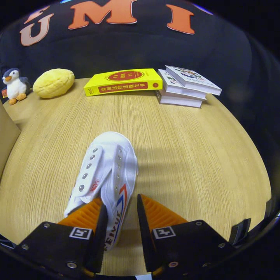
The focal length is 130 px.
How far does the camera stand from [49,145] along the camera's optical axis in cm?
23.8

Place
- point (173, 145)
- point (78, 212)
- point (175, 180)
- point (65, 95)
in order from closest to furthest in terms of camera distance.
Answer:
1. point (78, 212)
2. point (175, 180)
3. point (173, 145)
4. point (65, 95)

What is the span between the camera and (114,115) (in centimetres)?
31.7

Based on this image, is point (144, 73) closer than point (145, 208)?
No

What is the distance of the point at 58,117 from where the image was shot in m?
0.301

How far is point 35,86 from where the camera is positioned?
12.08 inches

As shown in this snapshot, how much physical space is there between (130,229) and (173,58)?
74.6cm

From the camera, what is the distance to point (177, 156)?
252mm

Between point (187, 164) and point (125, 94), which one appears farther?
point (125, 94)

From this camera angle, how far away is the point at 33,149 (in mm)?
223

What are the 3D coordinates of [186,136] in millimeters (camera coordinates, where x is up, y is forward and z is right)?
(11, 292, 110)

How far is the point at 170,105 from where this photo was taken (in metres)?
0.376

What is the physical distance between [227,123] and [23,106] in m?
0.760

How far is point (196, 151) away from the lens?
264 millimetres

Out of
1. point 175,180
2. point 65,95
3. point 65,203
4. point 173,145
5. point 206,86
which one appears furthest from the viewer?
point 65,95

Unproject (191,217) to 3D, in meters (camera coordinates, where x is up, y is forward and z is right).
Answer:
(-0.146, 0.166, 0.094)

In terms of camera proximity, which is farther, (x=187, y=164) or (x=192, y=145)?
(x=192, y=145)

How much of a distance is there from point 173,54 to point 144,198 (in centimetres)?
69.2

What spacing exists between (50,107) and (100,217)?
40.5cm

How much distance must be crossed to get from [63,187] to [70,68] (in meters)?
0.699

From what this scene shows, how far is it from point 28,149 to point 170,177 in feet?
1.074

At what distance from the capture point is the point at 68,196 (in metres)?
0.170

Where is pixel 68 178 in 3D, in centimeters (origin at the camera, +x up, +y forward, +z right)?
(-8.0, 19.5, -12.7)
